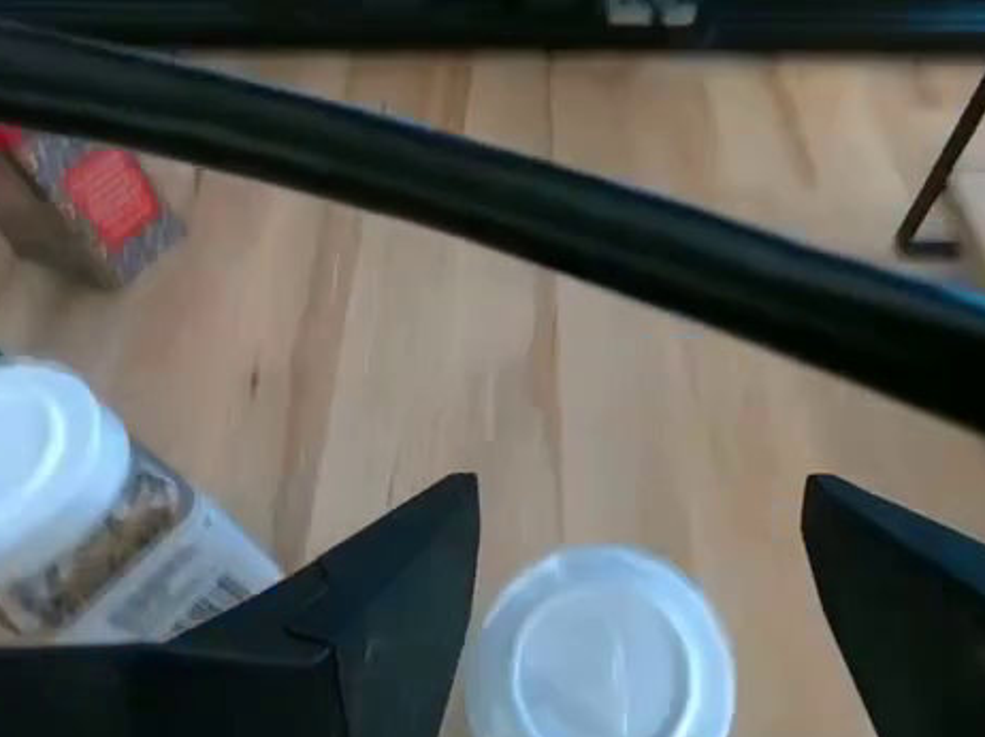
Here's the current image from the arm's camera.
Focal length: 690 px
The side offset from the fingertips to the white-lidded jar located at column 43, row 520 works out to eleven centimetres to the left.
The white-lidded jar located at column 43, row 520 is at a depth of thirteen centimetres.
